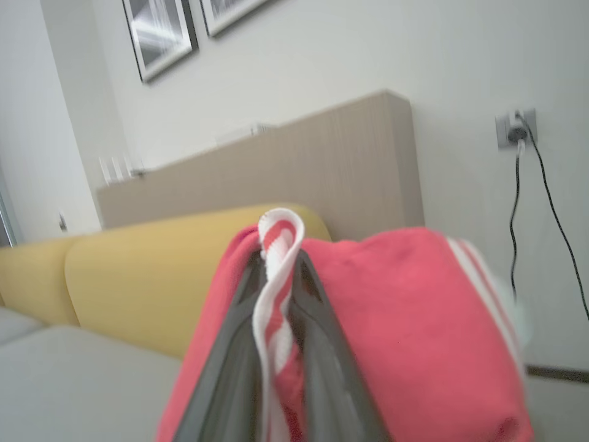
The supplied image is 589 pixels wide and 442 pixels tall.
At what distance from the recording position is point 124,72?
154.1 cm

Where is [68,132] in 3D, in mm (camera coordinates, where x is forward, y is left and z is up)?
(1467, 1159, 458)

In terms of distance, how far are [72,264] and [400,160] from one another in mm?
1253

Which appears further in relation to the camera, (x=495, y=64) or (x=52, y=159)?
(x=52, y=159)

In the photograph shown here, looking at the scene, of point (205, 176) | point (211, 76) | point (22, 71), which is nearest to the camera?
point (205, 176)

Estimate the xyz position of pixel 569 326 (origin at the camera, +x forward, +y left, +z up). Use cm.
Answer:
(75.3, -69.5, -26.6)

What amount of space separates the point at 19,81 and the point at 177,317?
6.405ft

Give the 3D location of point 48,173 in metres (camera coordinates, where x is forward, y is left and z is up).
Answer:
(1.720, 1.497, 0.293)

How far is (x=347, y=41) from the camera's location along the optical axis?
3.030 feet

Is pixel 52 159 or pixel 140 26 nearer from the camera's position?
pixel 140 26

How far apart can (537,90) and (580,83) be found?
0.260ft

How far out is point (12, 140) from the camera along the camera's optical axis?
6.340 feet

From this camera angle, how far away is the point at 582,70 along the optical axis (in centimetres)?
65.7

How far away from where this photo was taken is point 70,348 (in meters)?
0.84

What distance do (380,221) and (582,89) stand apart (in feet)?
1.70

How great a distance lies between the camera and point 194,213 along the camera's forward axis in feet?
3.64

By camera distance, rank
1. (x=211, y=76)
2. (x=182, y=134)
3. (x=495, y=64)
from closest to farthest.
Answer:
(x=495, y=64) < (x=211, y=76) < (x=182, y=134)

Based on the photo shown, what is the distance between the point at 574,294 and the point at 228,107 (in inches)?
49.27

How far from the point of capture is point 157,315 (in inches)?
32.16

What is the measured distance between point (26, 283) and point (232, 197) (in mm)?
1316

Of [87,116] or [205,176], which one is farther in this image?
[87,116]

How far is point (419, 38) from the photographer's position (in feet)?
2.70

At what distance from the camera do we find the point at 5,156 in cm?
208.4
